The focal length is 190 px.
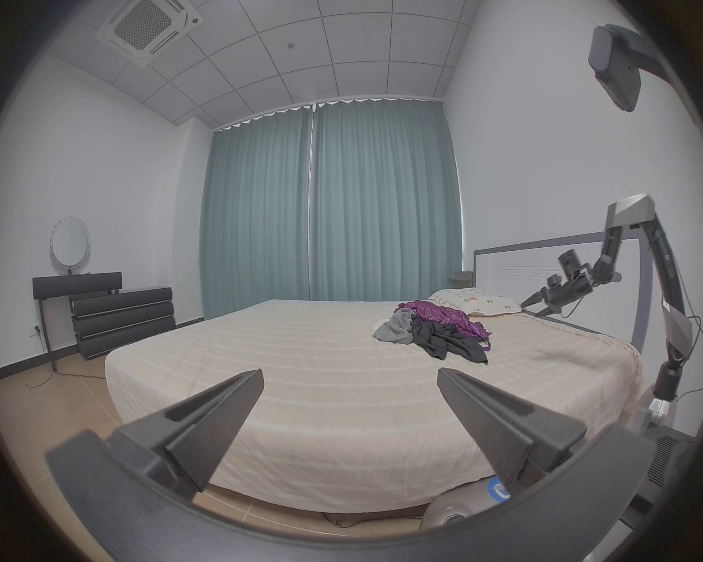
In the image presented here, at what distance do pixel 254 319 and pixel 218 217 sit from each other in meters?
1.914

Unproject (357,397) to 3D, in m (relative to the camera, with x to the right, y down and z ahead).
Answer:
(0.015, 0.271, 0.397)

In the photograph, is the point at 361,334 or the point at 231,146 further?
the point at 231,146

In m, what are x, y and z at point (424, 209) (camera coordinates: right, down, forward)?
(0.791, -0.768, 1.890)

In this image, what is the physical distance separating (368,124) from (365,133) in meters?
0.135

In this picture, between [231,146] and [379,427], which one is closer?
[379,427]

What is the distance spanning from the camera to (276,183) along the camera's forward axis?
6.599 feet

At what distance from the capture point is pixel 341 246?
1.995 meters

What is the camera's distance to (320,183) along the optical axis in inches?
77.36

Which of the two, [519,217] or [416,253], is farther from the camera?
[416,253]

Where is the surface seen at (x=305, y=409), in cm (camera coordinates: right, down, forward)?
(-9.9, 27.7, 35.6)

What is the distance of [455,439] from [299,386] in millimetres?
369

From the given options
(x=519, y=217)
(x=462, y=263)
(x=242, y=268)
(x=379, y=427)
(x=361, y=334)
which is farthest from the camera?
(x=242, y=268)

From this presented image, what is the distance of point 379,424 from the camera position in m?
0.313

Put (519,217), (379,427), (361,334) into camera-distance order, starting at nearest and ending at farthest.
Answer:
1. (379,427)
2. (361,334)
3. (519,217)

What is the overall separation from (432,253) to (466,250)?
36.1 centimetres

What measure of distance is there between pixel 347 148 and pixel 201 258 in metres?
2.361

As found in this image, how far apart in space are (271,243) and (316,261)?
57.9 centimetres

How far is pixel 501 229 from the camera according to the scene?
3.924ft

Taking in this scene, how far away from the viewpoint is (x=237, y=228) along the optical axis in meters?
2.090

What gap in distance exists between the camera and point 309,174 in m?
1.970

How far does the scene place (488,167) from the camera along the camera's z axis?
1223mm

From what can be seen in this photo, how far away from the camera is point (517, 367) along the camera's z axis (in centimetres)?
42.5
